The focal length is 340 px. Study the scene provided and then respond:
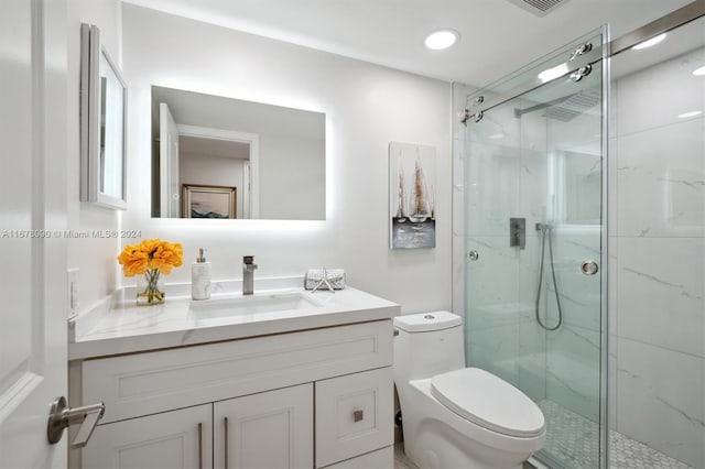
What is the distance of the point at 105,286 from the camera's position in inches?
49.5

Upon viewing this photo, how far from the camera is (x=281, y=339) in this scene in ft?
3.74

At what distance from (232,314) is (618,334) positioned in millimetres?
2158

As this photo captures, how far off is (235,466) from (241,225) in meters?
0.98

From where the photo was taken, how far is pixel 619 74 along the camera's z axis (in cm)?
196

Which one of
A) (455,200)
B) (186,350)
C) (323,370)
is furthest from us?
(455,200)

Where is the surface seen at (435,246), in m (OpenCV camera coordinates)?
(0.52, 0.07, 2.12)

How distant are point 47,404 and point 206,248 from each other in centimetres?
111

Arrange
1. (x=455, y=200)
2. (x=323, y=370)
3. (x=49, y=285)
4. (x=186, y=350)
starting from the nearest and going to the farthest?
(x=49, y=285)
(x=186, y=350)
(x=323, y=370)
(x=455, y=200)

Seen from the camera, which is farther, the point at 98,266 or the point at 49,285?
the point at 98,266

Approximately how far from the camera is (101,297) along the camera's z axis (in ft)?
4.00

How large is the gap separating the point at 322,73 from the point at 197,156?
79cm

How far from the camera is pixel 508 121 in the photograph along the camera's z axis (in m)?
1.93

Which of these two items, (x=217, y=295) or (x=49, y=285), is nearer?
(x=49, y=285)

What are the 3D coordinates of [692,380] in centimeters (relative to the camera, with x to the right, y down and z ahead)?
(167, 72, 166)

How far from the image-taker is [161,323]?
108 cm

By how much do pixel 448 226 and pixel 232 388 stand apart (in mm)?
1594

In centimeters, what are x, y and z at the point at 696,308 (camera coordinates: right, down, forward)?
(168, 36, 164)

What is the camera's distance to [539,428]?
1300mm

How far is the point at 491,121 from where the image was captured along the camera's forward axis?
2025 millimetres

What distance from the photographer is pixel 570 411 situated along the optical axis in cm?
163

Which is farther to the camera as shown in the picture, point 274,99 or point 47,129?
point 274,99

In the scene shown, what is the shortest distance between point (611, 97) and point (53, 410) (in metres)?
2.75
